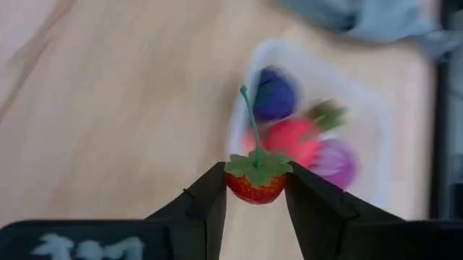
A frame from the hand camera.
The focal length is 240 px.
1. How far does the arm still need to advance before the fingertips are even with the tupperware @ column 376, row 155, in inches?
I'd say 7.3 in.
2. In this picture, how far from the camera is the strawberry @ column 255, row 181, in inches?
3.6 in.
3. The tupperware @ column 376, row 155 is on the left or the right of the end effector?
Right.
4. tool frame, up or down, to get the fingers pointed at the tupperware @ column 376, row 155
It's down.
